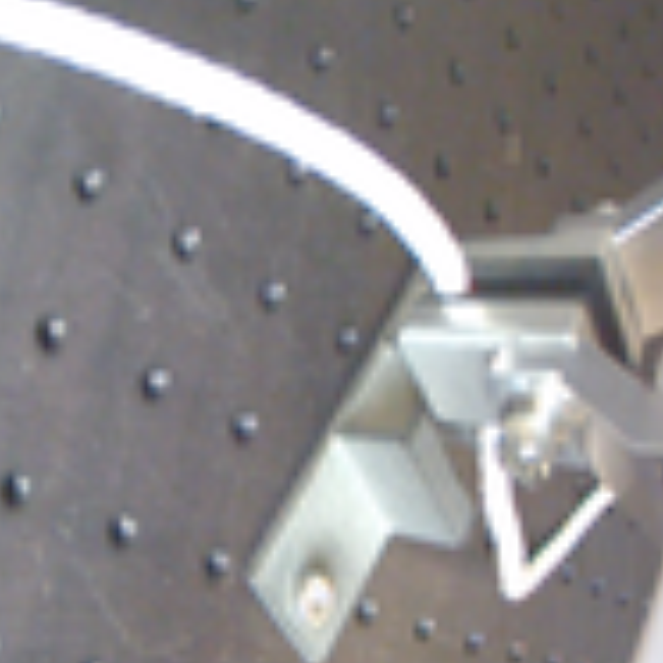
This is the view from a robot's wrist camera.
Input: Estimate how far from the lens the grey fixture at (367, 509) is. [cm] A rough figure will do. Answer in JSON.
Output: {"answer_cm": 20}
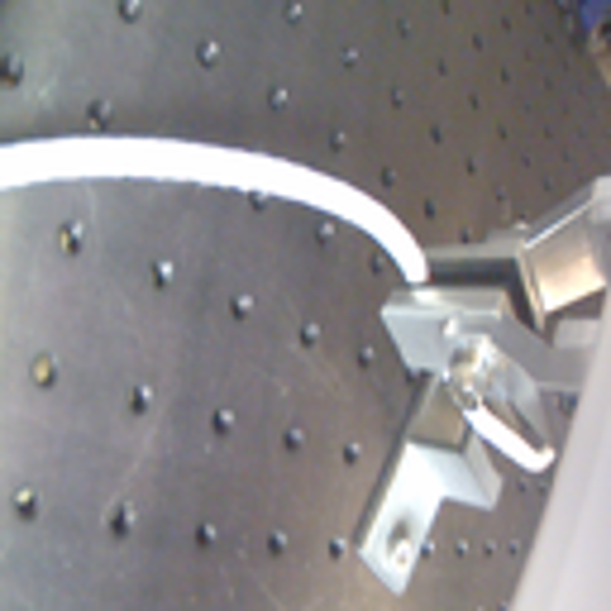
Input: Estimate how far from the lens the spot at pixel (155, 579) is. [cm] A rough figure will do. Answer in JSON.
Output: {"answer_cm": 13}
